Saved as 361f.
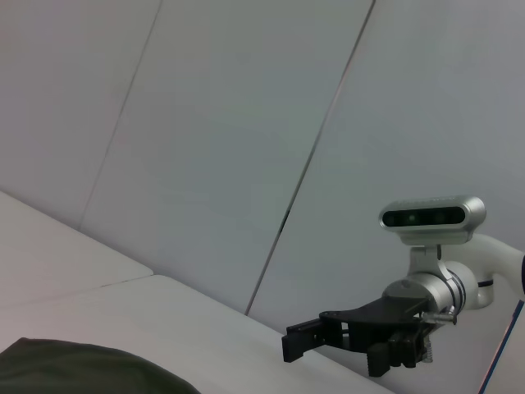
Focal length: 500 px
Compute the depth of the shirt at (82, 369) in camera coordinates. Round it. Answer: 51 centimeters.
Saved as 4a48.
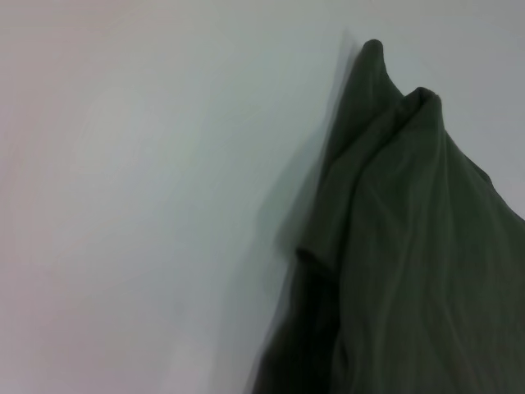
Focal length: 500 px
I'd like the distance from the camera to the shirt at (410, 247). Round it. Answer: 25 centimeters.
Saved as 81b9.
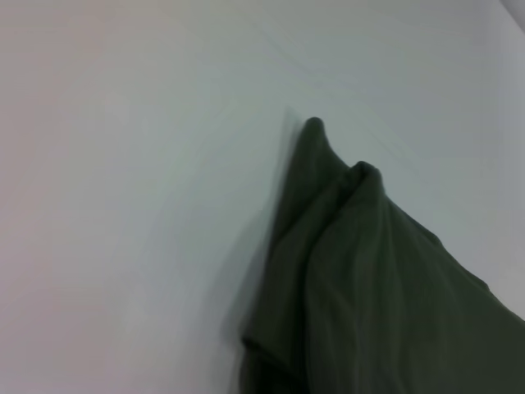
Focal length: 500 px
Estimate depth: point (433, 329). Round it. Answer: 32 centimeters.
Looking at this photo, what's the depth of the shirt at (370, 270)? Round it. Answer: 27 centimeters.
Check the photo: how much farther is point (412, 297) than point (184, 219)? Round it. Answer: 8 centimeters.
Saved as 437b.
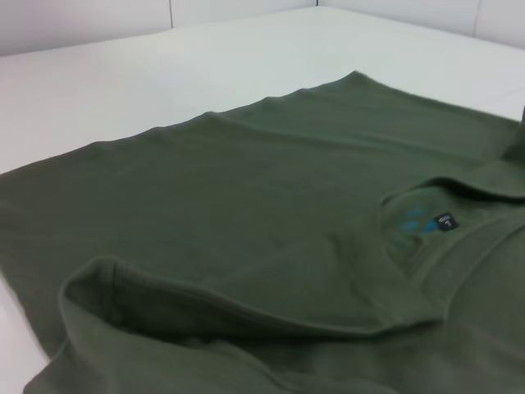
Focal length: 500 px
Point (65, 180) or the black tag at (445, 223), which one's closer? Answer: The black tag at (445, 223).
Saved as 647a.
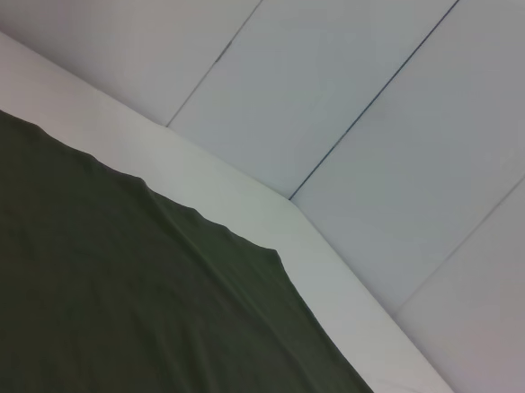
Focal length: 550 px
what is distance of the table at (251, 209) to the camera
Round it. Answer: 95 centimeters.
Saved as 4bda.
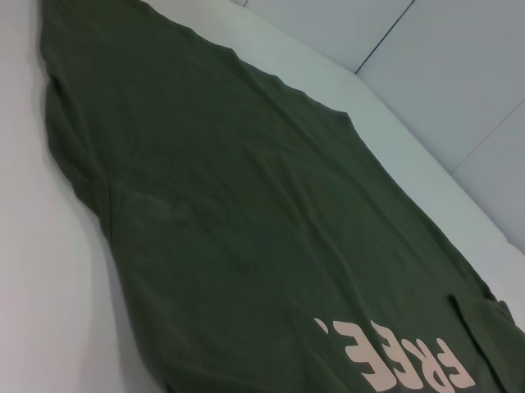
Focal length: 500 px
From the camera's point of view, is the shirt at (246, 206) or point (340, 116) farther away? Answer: Point (340, 116).
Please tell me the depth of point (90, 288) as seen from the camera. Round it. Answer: 25 centimeters.
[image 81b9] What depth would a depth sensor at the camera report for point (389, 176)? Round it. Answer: 38 centimeters.
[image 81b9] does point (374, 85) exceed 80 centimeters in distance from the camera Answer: No.
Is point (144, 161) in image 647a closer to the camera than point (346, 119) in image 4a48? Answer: No.
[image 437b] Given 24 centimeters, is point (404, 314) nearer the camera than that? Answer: No.
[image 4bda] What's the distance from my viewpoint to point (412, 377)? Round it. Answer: 37 centimeters.
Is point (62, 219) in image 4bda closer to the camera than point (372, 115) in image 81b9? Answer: Yes.
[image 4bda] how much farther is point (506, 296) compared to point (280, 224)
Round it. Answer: 23 centimeters.
